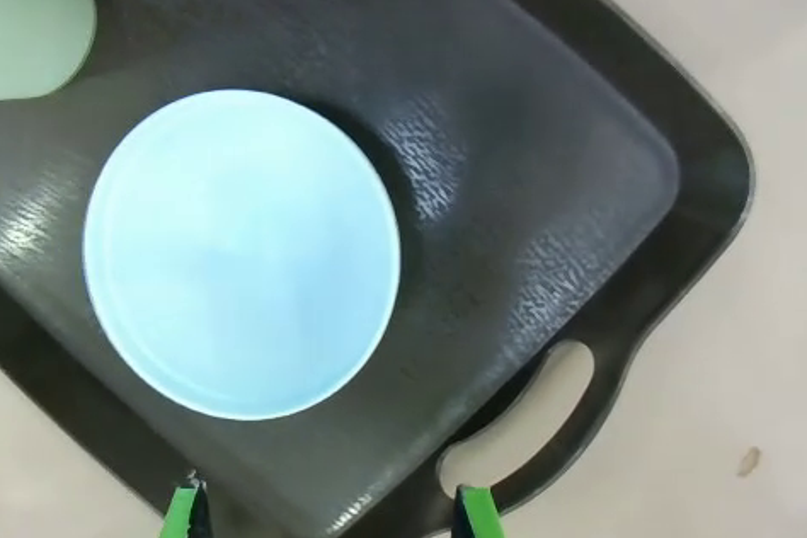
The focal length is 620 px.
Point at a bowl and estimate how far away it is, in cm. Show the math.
Location: (240, 252)
Opposite edges: (240, 91), (240, 419)
Apparent size = 419 − 91 = 328 px
Real size ≈ 11.4 cm
Depth = focal length × real size ÷ apparent size = 620 × 11.4 ÷ 328 = 21.5 cm
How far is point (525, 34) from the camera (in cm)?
20.8
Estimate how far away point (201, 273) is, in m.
0.217
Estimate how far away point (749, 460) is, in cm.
23.5
